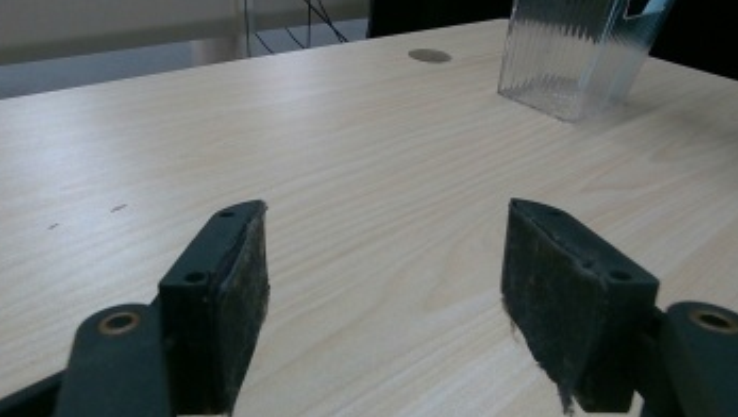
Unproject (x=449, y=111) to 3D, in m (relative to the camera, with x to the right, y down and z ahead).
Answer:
(0.068, -0.082, 0.394)

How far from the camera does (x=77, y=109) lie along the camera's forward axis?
1.132 ft

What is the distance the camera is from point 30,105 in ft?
1.136

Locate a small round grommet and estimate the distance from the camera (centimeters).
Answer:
[430, 54], 52.6 centimeters

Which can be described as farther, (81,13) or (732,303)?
(81,13)

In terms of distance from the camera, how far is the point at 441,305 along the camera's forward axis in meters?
0.214

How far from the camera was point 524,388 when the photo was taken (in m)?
0.183

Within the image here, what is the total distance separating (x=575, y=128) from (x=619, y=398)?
1.153ft

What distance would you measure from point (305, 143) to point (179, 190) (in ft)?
0.313

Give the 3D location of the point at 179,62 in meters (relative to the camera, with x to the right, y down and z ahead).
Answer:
(-0.922, -0.709, 2.192)

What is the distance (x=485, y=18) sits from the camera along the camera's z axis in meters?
1.373

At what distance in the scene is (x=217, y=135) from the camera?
32.9 cm

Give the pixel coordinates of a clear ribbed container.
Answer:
(564, 35)

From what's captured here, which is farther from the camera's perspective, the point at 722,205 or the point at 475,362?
the point at 722,205

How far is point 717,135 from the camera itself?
39.7 cm

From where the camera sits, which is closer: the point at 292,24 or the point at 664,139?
the point at 664,139

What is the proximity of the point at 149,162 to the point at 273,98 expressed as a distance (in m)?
0.130

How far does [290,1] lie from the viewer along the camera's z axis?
5.361 ft

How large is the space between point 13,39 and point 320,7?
96.5 cm
